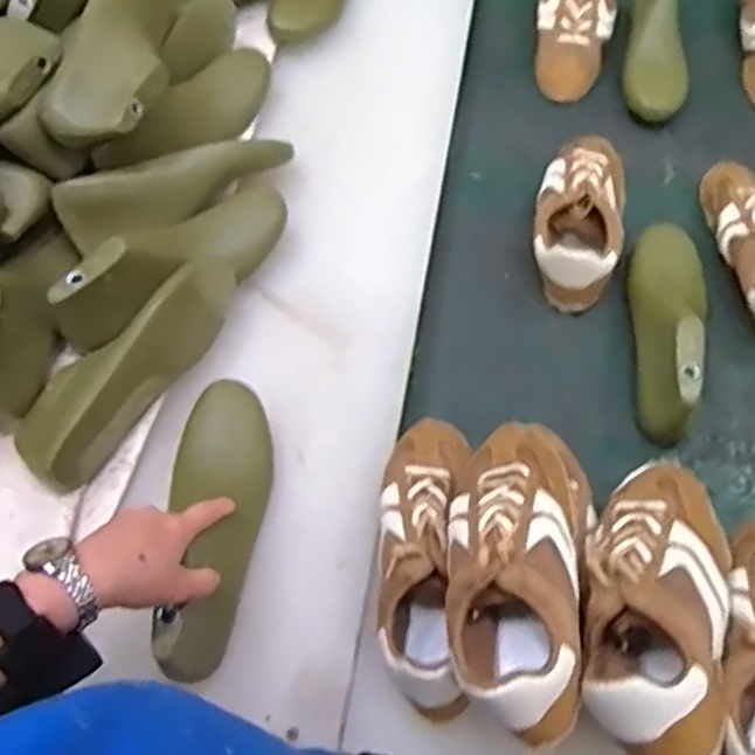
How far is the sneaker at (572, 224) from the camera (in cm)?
85.6
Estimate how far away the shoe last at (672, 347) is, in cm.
77.7
